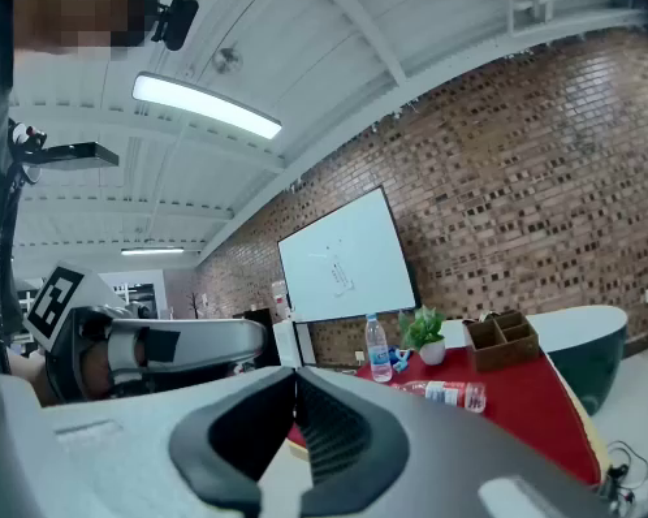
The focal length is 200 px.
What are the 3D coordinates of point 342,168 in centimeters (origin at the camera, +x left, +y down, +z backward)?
(-20.9, -94.1, -197.3)

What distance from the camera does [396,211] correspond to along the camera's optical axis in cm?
167.8

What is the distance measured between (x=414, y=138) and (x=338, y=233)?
1086mm

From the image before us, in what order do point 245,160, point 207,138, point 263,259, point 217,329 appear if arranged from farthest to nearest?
point 263,259, point 245,160, point 207,138, point 217,329

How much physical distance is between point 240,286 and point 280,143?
234.1 cm

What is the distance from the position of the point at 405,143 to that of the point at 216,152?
1.92 meters

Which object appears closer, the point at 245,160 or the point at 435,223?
the point at 435,223

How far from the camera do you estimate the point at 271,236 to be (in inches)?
103.30

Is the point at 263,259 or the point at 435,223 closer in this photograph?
the point at 435,223

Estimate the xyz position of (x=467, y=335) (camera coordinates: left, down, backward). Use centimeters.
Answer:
(-46.6, 23.3, -54.1)

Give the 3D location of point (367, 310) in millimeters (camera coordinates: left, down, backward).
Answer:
(-346, 398, -1503)

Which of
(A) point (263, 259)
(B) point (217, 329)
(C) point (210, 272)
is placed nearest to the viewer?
(B) point (217, 329)

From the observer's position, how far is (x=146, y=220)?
8.567 feet

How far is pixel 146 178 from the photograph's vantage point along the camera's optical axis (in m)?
1.84

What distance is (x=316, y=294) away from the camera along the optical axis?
179.0 centimetres

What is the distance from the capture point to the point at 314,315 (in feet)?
5.94

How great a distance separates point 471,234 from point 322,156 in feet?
5.49

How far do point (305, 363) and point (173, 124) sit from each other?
282.9cm

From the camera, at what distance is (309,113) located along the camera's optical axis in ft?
6.32

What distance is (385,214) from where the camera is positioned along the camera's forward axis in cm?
141.7

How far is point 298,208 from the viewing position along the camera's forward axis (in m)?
2.33

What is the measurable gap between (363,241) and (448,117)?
4.268 ft

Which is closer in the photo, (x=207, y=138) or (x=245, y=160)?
(x=207, y=138)
